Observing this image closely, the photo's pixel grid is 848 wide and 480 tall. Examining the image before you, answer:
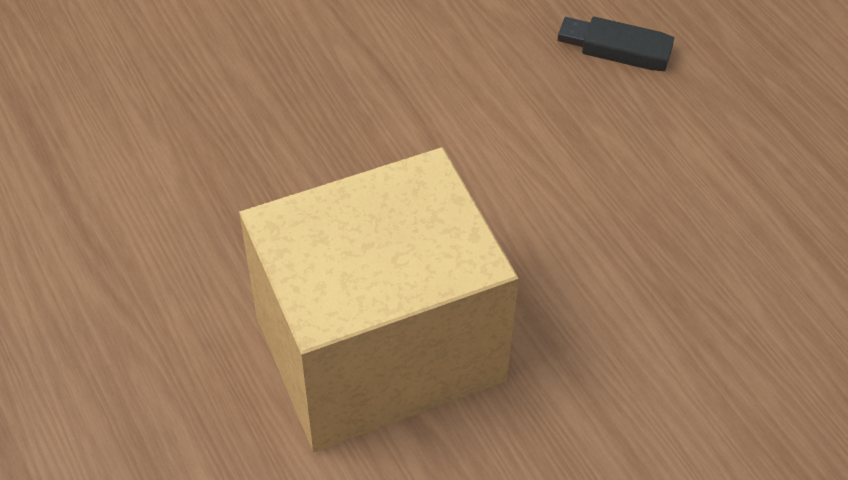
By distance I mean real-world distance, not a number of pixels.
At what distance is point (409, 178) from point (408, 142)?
0.326 ft

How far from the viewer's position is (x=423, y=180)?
446 mm

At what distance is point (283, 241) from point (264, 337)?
6.7 centimetres

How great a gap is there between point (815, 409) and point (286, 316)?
0.196 metres

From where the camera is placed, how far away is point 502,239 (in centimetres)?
51.4

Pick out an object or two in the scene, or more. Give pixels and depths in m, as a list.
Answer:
- USB stick (618, 42): 0.567 m

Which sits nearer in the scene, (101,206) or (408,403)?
(408,403)

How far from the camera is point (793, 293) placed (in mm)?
499

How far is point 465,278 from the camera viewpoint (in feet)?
1.381

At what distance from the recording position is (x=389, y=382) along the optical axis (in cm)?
44.0

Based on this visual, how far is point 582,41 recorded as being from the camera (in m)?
0.572

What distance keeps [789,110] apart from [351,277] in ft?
0.771

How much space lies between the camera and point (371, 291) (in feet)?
1.370

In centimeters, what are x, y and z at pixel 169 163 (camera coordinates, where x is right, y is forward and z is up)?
(-10.5, 53.5, 3.1)

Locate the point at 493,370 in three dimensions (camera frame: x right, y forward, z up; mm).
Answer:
(25, 463, -46)

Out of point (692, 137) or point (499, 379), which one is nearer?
point (499, 379)

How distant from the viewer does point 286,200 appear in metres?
0.440
